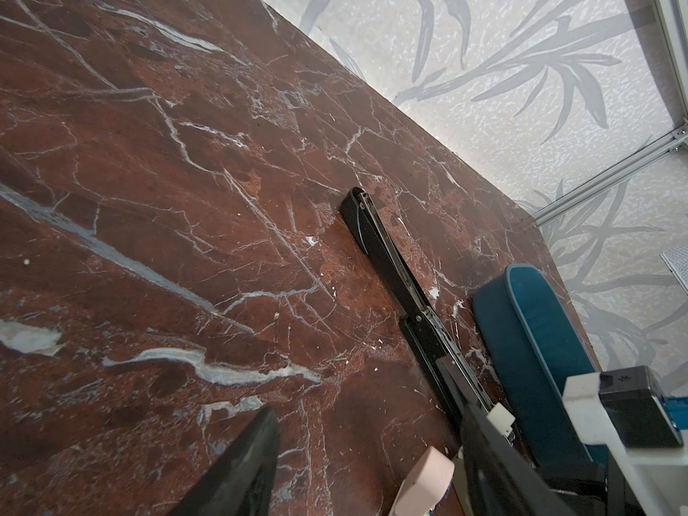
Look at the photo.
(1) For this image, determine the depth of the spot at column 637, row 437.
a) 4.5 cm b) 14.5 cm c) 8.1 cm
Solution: b
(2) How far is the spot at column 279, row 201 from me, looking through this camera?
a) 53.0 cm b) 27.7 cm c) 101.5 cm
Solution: b
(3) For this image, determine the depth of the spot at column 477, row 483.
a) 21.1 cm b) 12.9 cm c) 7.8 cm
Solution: c
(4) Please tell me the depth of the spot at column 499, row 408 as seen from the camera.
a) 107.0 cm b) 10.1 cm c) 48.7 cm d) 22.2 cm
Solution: d
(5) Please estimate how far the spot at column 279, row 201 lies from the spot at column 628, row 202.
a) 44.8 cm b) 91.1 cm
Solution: b
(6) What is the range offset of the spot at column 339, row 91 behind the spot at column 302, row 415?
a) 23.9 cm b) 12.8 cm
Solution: a
